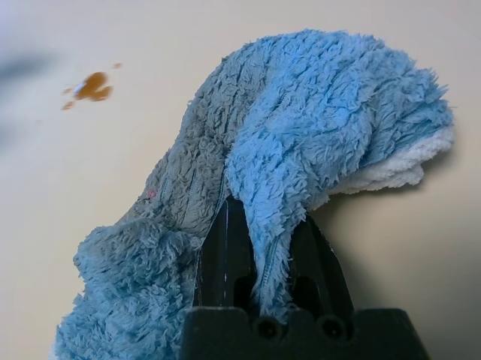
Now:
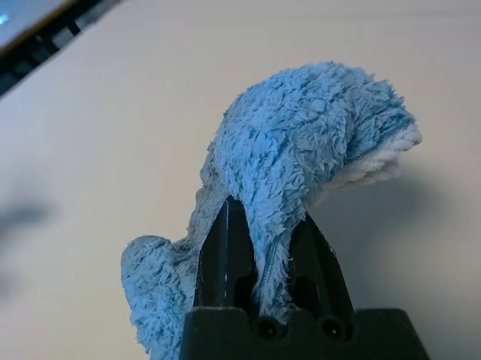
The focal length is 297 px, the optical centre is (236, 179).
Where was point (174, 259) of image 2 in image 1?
moved
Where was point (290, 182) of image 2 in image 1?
moved
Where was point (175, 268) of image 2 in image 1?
moved
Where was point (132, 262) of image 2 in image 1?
moved
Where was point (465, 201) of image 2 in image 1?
out of view
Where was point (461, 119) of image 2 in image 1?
out of view
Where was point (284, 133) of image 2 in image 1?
moved
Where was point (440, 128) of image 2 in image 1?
out of view
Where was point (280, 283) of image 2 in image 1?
moved
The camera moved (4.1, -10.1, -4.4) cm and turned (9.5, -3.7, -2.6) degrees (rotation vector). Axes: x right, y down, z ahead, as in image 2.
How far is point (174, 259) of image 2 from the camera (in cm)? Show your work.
Match in image 1: it moved, so can't triangulate
Depth by eye ≈ 11.2 cm
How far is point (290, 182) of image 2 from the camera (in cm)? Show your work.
Match in image 1: it moved, so can't triangulate
Depth by eye ≈ 8.9 cm
